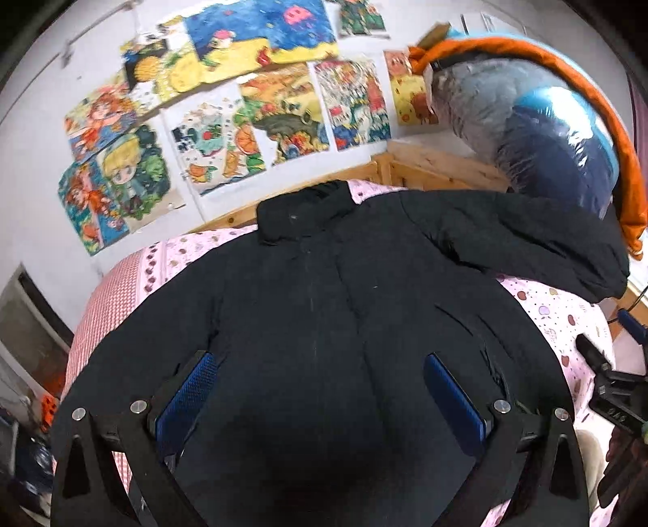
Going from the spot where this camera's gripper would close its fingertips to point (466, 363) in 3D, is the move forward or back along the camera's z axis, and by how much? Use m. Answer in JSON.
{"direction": "forward", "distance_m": 0.085}

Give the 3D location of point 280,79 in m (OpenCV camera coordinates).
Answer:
(-0.141, -0.695, 0.645)

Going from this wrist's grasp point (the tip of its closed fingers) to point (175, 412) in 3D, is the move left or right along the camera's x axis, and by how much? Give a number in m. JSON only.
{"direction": "left", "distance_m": 0.051}

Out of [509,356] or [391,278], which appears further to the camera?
[391,278]

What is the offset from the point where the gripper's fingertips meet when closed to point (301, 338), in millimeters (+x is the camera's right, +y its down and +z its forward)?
(-25, 40, 190)

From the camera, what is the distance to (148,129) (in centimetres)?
57.6

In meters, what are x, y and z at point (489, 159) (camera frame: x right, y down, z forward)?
(0.378, -0.273, 0.417)

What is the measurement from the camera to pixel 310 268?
0.462 metres

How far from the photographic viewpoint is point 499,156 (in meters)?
0.362

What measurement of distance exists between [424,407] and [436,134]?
1.103 m

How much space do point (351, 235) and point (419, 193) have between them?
191mm

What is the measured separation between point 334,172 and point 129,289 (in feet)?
2.544

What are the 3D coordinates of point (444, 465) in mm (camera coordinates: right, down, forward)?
(101, 152, 144)

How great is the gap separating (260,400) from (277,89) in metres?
0.898

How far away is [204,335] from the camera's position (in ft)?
1.217

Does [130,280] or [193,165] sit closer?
[130,280]

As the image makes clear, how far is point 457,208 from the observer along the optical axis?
0.434 metres

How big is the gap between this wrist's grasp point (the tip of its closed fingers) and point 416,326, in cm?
18.8

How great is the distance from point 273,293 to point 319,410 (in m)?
0.238

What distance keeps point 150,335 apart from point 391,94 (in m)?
1.122

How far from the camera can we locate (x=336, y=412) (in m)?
0.217

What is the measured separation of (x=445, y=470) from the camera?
0.141m

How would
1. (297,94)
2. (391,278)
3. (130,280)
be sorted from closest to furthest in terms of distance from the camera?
(391,278) < (130,280) < (297,94)

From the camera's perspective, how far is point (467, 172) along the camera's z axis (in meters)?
0.564

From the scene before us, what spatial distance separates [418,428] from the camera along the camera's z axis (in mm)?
176

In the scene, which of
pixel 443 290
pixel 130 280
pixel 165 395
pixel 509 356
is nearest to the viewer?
pixel 165 395

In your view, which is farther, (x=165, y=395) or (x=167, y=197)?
(x=167, y=197)
